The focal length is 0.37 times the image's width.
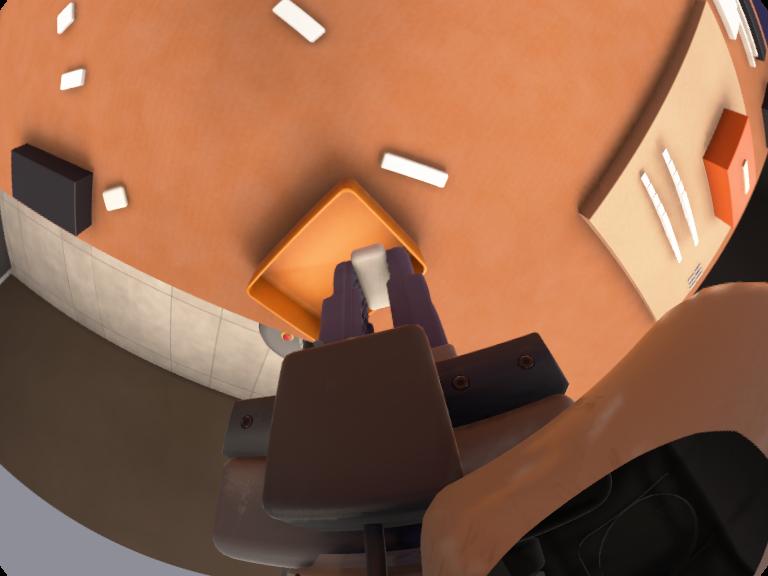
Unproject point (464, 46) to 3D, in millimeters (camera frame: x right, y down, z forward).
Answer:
(76, -227, 194)

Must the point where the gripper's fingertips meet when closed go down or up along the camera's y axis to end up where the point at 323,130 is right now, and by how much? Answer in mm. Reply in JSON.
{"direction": "up", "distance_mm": 141}

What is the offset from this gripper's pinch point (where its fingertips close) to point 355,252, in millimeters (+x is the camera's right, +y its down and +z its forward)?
(-10, -11, -16)

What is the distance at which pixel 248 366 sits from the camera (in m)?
1.481

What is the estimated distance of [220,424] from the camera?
1.453 meters

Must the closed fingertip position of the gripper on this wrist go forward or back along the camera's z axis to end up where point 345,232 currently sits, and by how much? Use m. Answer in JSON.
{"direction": "forward", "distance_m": 0.140}

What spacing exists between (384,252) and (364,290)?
0.025 metres

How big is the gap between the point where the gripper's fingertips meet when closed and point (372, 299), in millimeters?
14

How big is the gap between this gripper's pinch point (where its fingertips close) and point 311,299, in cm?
20.7

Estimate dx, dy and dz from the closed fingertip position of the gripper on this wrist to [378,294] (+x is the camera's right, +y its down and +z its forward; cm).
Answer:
(0.2, 1.1, -0.3)

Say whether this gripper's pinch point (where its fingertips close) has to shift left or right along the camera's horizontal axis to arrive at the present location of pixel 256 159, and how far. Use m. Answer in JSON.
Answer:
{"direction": "left", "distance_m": 0.122}

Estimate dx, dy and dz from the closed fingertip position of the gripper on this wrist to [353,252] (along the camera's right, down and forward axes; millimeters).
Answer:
(-11, -11, -15)

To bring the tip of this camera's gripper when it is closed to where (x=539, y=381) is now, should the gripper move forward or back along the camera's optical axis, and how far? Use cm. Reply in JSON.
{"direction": "back", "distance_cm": 9.9}

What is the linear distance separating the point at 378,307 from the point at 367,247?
1.42 inches

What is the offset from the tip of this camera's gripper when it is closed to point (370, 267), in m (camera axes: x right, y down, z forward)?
(-0.002, -0.003, -0.014)

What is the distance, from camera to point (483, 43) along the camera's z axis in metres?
0.191

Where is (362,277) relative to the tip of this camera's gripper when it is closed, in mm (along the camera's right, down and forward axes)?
(-6, 2, -11)

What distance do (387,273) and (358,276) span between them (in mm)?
15

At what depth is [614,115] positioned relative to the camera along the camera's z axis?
0.226 meters

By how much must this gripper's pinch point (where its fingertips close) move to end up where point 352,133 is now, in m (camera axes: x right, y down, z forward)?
(-0.025, -0.138, 0.083)
